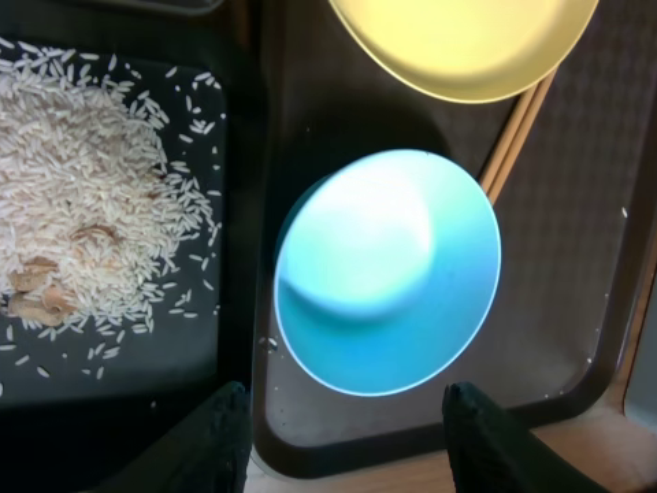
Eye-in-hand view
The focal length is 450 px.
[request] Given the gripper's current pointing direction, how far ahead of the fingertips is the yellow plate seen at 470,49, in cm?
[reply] 19.7
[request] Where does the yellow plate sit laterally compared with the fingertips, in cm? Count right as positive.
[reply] 7.0
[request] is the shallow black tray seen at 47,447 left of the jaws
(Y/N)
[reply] Y
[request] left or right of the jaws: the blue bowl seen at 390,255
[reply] right
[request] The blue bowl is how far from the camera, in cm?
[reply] 25.4
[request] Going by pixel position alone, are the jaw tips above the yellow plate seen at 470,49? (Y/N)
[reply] N
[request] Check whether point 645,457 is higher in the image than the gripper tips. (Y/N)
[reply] N
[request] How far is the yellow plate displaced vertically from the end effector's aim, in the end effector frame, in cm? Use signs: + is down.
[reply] -6.3
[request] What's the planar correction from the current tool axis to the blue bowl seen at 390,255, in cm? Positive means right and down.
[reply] 2.7, 4.3
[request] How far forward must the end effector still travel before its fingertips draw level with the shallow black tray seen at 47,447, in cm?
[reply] 6.8
